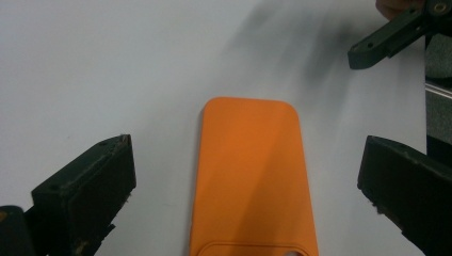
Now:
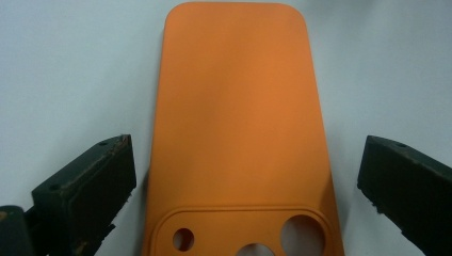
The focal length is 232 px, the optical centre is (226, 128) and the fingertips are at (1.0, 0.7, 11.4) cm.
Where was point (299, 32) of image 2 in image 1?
[293, 120]
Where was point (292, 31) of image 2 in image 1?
[288, 119]
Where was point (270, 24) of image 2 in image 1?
[273, 113]
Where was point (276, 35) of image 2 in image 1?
[278, 121]
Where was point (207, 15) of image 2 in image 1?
[232, 103]
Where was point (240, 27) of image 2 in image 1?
[254, 113]
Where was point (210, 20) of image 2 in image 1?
[234, 107]
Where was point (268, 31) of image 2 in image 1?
[272, 118]
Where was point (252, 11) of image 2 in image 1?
[261, 103]
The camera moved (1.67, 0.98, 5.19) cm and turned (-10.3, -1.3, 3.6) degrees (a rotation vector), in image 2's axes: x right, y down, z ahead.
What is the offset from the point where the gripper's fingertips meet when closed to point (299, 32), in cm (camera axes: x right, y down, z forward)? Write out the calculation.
Same point in image 1: (293, 120)
Lens distortion: small
Without the rotation = (293, 120) rotated by (10.3, 1.3, -3.6) degrees = (298, 73)
Shift in y = 73 - 32 = 41 px
Pixels from centre = 73 - 128 = -55 px
Depth = (focal length * move down - pixels from centre * move ahead) / shift = (232 * 0.98 - (-55) * 5.19) / 41 = (227.36 - (-285.45)) / 41 = 512.81 / 41 = 12.5 cm
Right of the camera = (x - centre x) * depth / focal length = (299 - 226) * 12.5 / 232 = 3.9 cm
Down from the camera = (y - centre y) * depth / focal length = (32 - 128) * 12.5 / 232 = -5.2 cm
Offset = (right, down, depth) - fingertips = (3.9, -5.2, 12.5) - (1.0, 0.7, 11.4) = (2.9, -5.9, 1.1) cm
Is that point where the fingertips would close? no
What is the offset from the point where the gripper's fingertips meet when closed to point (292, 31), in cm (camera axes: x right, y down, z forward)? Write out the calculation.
Same point in image 1: (288, 119)
Lens distortion: small
Without the rotation = (288, 119) rotated by (10.3, 1.3, -3.6) degrees = (293, 72)
Shift in y = 72 - 31 = 41 px
Pixels from centre = 72 - 128 = -56 px
Depth = (focal length * move down - pixels from centre * move ahead) / shift = (232 * 0.98 - (-56) * 5.19) / 41 = (227.36 - (-290.64)) / 41 = 518 / 41 = 12.6 cm
Right of the camera = (x - centre x) * depth / focal length = (292 - 226) * 12.6 / 232 = 3.6 cm
Down from the camera = (y - centre y) * depth / focal length = (31 - 128) * 12.6 / 232 = -5.3 cm
Offset = (right, down, depth) - fingertips = (3.6, -5.3, 12.6) - (1.0, 0.7, 11.4) = (2.6, -6.0, 1.2) cm
Is that point where the fingertips would close? no
